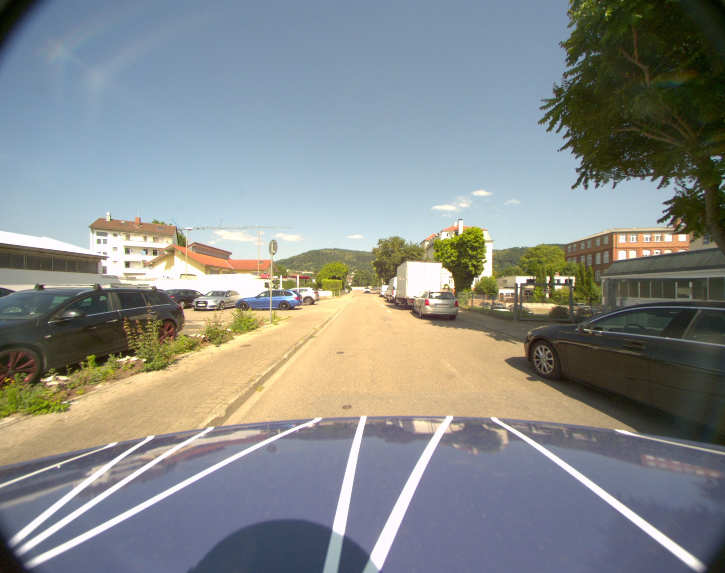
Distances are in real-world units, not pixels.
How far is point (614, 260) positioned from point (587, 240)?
14144 millimetres

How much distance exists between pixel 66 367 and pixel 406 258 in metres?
38.1

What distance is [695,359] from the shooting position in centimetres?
251

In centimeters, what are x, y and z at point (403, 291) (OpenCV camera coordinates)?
(273, 18, 1766)

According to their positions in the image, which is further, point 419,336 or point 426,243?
point 426,243

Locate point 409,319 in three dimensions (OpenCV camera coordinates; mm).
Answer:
(2669, 1794, 15101)

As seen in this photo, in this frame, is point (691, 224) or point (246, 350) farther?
point (691, 224)

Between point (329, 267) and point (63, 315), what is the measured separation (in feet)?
133

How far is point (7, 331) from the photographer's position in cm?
380

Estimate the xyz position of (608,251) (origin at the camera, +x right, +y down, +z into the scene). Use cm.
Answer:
(5802, -885, 6041)

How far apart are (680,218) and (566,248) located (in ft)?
283

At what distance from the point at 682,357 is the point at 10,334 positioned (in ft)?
27.8

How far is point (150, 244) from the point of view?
53197 millimetres

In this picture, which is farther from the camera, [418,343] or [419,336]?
[419,336]

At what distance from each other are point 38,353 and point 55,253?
1752 centimetres

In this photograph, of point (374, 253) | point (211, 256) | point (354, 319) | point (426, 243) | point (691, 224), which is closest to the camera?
point (691, 224)

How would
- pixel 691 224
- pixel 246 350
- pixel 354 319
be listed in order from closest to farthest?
pixel 246 350
pixel 691 224
pixel 354 319

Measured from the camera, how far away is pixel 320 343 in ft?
25.6

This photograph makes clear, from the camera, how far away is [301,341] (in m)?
7.69

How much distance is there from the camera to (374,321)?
14.2 meters

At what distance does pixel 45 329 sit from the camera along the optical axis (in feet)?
13.0

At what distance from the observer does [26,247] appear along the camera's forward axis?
14.0 meters

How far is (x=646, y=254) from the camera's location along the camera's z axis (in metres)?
58.2
